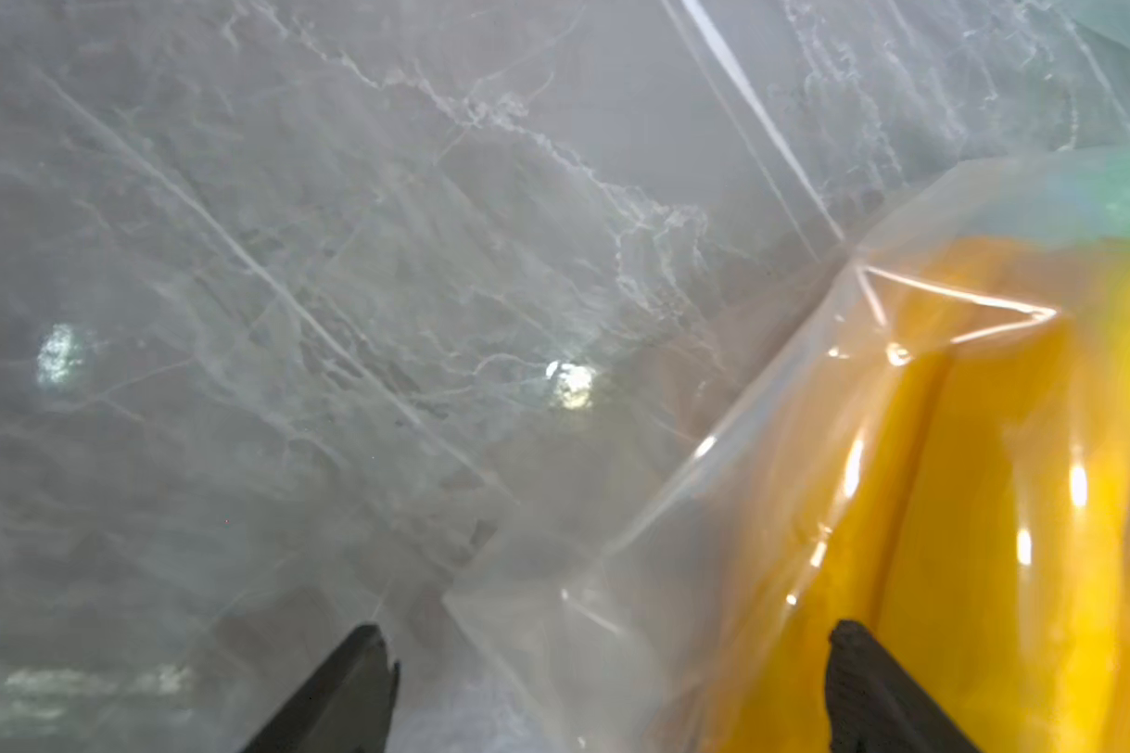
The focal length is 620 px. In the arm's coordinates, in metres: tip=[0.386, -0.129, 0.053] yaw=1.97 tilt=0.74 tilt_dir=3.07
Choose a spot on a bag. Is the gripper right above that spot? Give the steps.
Bag: pixel (560, 605)
Spot straight below the gripper: (544, 593)
Gap right in the image ≈ 0.003 m
Gap up in the image ≈ -0.002 m
Image right, in the arm's axes = (cos(yaw), sin(yaw)) = (cos(1.97), sin(1.97)) = (-0.389, 0.921)
Image up, in the arm's axes = (-sin(yaw), cos(yaw)) = (-0.921, -0.389)
Move = gap right * image right + gap up * image up = 0.003 * (-0.389, 0.921) + (-0.002) * (-0.921, -0.389) = (0.001, 0.004) m
New position = tip + move = (0.386, -0.129) + (0.001, 0.004) = (0.387, -0.125) m
Length of the move = sqrt(0.001^2 + 0.004^2) = 0.004 m
Lined up (within 0.02 m)? 0.004 < 0.02, so yes
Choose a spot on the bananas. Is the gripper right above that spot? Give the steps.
Bananas: pixel (994, 529)
Spot straight below the gripper: (544, 593)
Gap right in the image ≈ 0.068 m
Gap up in the image ≈ 0.015 m
Image right, in the arm's axes = (cos(yaw), sin(yaw)) = (cos(1.97), sin(1.97)) = (-0.389, 0.921)
Image up, in the arm's axes = (-sin(yaw), cos(yaw)) = (-0.921, -0.389)
Move = gap right * image right + gap up * image up = 0.068 * (-0.389, 0.921) + 0.015 * (-0.921, -0.389) = (-0.040, 0.057) m
New position = tip + move = (0.386, -0.129) + (-0.040, 0.057) = (0.346, -0.072) m
Length of the move = sqrt((-0.040)^2 + 0.057^2) = 0.070 m
Lined up (within 0.02 m)? 0.070 >= 0.02, so no
